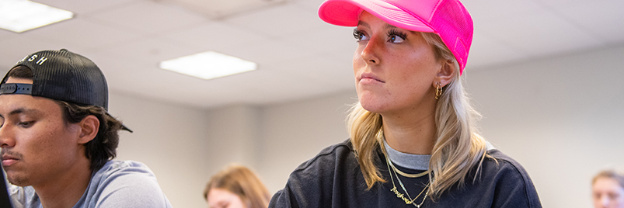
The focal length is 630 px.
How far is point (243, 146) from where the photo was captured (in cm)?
758

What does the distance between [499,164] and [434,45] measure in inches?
10.2

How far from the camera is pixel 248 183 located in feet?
9.93

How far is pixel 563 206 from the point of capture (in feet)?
17.9

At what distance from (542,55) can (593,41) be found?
490 millimetres

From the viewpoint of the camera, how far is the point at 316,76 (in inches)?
247

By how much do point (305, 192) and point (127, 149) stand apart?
6.01 metres

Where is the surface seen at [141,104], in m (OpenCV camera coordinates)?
(-1.94, 0.00, 7.16)

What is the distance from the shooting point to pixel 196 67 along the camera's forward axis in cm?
586

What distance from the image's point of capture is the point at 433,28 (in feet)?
3.86

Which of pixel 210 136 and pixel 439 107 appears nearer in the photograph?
pixel 439 107

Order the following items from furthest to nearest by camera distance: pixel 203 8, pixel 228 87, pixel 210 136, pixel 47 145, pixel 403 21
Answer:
pixel 210 136, pixel 228 87, pixel 203 8, pixel 47 145, pixel 403 21

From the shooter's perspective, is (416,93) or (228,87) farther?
(228,87)

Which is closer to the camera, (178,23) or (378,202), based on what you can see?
(378,202)

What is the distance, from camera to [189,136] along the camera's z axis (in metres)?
7.79

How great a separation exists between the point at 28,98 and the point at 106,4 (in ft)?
9.36

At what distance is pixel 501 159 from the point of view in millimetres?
1204

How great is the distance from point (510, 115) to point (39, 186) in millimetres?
5100

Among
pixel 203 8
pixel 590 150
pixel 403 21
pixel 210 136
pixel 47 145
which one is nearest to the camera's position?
pixel 403 21

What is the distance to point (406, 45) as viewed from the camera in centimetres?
119

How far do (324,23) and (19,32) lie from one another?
7.41ft

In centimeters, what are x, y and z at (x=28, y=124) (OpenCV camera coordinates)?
(-64, 5, 141)

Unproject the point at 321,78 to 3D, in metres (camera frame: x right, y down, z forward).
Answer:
(0.09, -0.26, 6.35)
